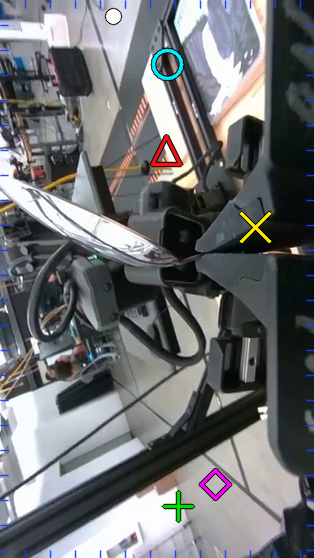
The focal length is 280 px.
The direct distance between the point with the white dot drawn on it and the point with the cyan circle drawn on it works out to 2683 millimetres.
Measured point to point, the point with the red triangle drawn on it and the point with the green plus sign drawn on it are 5498 millimetres apart.
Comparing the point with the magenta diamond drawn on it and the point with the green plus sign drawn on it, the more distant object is the point with the green plus sign drawn on it.
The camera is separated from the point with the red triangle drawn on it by 673 millimetres.
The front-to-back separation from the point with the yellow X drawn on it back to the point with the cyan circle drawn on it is 506 millimetres.
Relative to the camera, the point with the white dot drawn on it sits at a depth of 2444 millimetres.
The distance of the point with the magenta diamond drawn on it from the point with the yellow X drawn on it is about 3956 millimetres.
